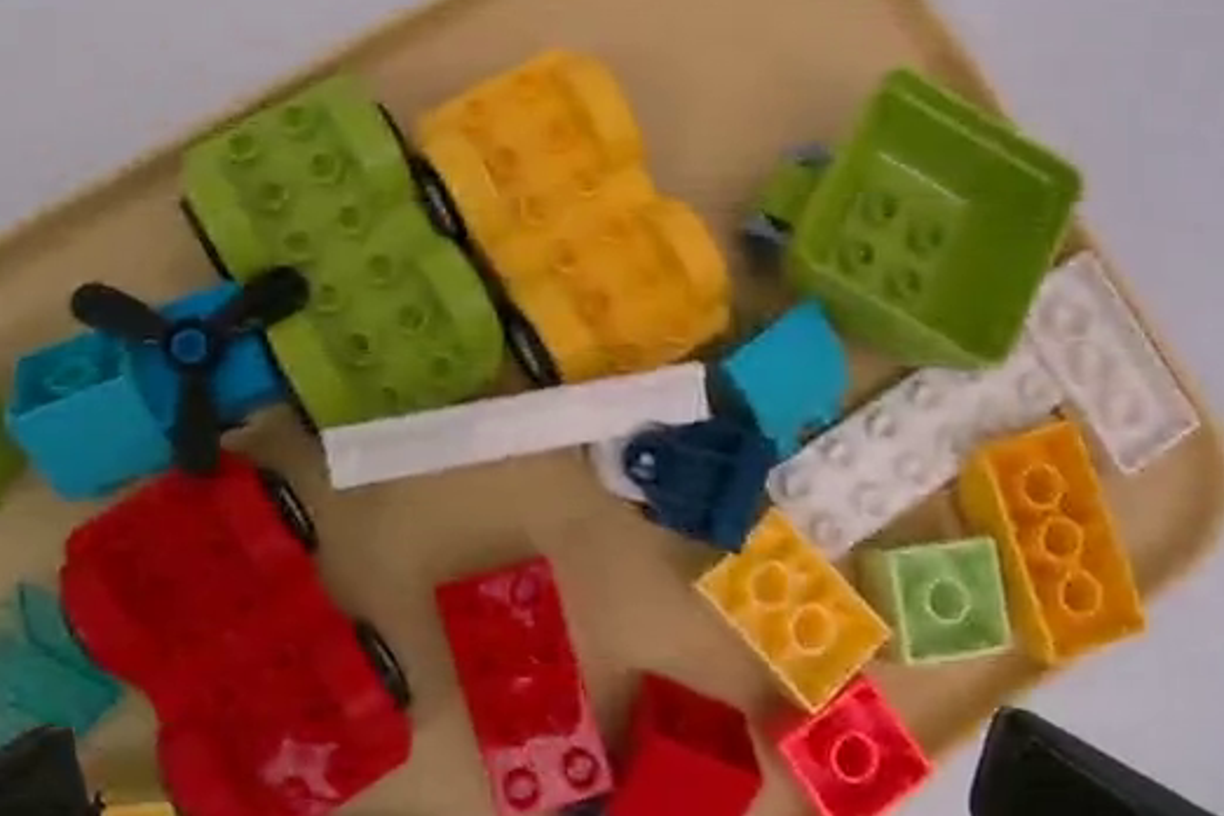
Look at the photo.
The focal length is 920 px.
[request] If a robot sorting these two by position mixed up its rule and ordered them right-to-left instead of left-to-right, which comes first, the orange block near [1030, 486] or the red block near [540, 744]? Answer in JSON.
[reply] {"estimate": "the orange block"}
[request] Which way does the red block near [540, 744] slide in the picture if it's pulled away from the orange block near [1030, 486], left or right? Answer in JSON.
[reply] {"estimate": "left"}
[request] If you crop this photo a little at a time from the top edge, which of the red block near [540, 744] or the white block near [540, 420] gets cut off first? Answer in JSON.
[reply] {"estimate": "the white block"}
